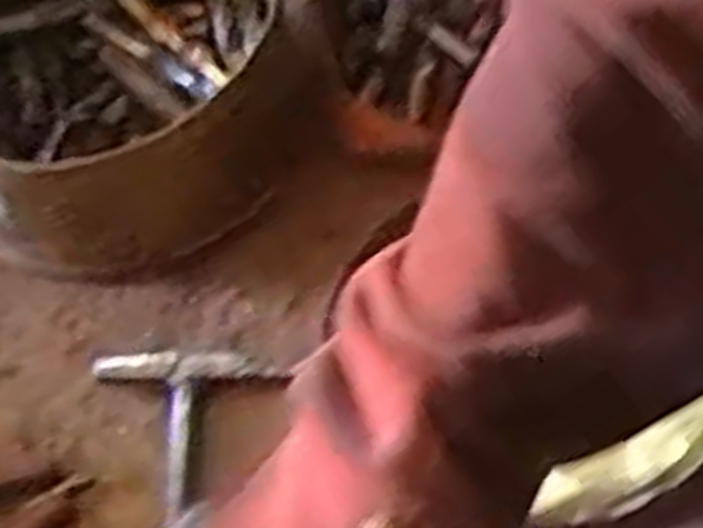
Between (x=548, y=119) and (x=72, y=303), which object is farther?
(x=72, y=303)

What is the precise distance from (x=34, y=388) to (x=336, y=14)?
25.0 centimetres

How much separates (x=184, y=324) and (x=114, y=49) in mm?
155

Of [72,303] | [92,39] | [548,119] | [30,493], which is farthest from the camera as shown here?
[92,39]

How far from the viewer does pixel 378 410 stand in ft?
1.107

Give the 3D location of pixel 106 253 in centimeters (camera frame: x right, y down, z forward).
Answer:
(-11.0, -0.5, 52.8)

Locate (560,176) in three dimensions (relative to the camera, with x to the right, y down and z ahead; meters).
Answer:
(0.061, -0.025, 0.336)

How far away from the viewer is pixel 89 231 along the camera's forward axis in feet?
1.700

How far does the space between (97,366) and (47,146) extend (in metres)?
0.128

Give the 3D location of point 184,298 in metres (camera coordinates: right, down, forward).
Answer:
(-0.077, 0.016, 0.538)

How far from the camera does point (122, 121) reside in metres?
0.591

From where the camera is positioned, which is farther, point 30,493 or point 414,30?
point 414,30

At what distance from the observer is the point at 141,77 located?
59.0 cm

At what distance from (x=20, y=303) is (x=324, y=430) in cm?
25.6

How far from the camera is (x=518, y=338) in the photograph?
34.3 centimetres

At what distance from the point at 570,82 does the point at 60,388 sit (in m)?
0.295

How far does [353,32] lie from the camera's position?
612 mm

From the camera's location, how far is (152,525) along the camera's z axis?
47.8cm

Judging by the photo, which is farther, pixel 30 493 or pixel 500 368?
pixel 30 493

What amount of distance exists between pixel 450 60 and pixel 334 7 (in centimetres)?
7.3

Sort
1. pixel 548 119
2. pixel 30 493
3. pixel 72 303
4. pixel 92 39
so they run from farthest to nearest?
1. pixel 92 39
2. pixel 72 303
3. pixel 30 493
4. pixel 548 119

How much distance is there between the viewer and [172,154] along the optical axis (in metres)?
0.505

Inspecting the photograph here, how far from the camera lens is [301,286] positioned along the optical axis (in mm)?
550
